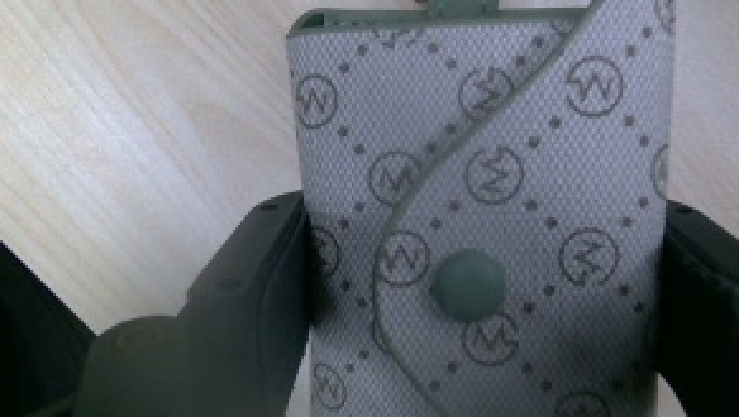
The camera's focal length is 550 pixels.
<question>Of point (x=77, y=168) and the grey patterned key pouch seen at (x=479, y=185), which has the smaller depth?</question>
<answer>The grey patterned key pouch seen at (x=479, y=185)</answer>
